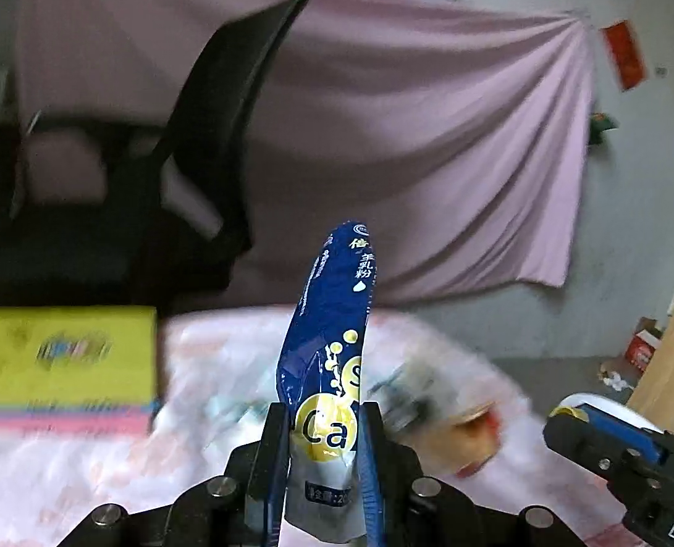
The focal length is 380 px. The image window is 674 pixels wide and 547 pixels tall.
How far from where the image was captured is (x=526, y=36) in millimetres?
1015

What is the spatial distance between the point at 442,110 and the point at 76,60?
1.009 meters

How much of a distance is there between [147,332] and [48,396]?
10.8 cm

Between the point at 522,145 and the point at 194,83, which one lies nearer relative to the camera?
the point at 194,83

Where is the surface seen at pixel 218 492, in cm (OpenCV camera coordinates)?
(-2.5, 4.6, 6.8)

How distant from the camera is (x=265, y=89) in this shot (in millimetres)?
874

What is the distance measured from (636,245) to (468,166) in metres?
1.292

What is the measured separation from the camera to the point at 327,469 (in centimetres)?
10.4

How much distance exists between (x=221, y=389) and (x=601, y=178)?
5.744 feet

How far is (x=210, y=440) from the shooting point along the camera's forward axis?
0.659ft

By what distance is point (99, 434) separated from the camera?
177 millimetres

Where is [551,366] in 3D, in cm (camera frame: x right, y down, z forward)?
(103.6, 41.4, 156.4)

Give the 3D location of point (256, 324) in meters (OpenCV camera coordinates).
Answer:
(-0.069, 0.043, 0.318)

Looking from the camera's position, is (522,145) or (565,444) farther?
(522,145)

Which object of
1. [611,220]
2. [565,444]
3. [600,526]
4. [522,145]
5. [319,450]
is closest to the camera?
[319,450]

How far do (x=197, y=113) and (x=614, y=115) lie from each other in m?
1.686

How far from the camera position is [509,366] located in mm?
1482

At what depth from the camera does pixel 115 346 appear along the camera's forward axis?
25.2 centimetres

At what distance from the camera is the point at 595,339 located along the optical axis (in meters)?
1.723

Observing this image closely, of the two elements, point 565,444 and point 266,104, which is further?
point 266,104

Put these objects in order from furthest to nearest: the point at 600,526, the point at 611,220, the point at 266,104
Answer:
1. the point at 611,220
2. the point at 266,104
3. the point at 600,526

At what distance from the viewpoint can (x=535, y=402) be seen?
126.0 cm

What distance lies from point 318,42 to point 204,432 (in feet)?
3.158
